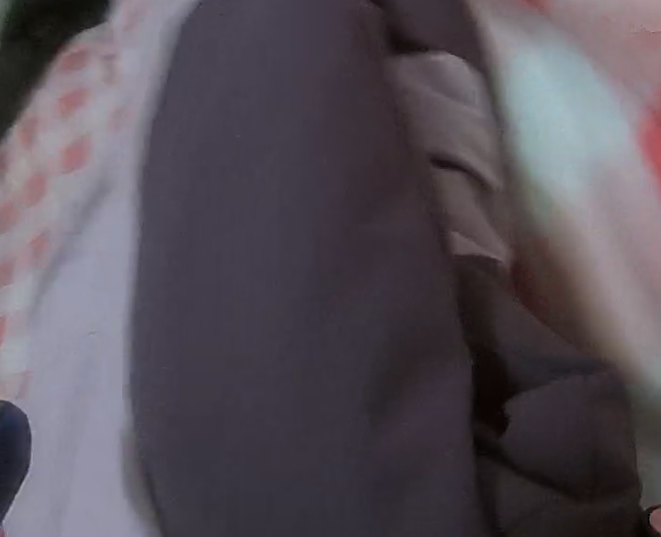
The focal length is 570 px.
<question>depth from camera for point (571, 230)
[millimetres]</question>
<answer>154mm</answer>
<question>i need the depth for point (19, 342)
[millimetres]</question>
<answer>723mm</answer>
<question>Camera-to-point (551, 165) range, in millimetres?</question>
<answer>163mm</answer>
